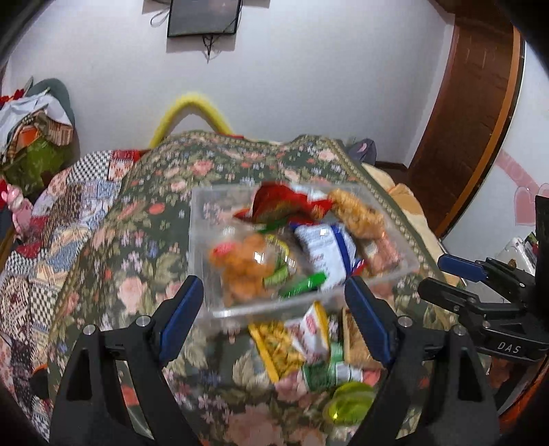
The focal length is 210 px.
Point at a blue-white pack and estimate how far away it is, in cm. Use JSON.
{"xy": [323, 250], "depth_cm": 22.6}
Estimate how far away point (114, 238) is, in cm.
25.0
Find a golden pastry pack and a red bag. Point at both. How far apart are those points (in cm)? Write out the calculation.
Golden pastry pack: pixel (357, 213), depth ≈ 23.3 cm
Red bag: pixel (281, 202), depth ≈ 21.9 cm
Gap in the image plane ≈ 8.9 cm
Depth gap = 23.3 - 21.9 = 1.4 cm
Total distance = sqrt(gap in the image plane^2 + depth gap^2) = sqrt(8.9^2 + 1.4^2) = 9.0 cm
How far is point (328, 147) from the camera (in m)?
0.590
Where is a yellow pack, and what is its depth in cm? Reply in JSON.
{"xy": [278, 347], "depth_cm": 17.2}
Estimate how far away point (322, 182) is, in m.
0.462
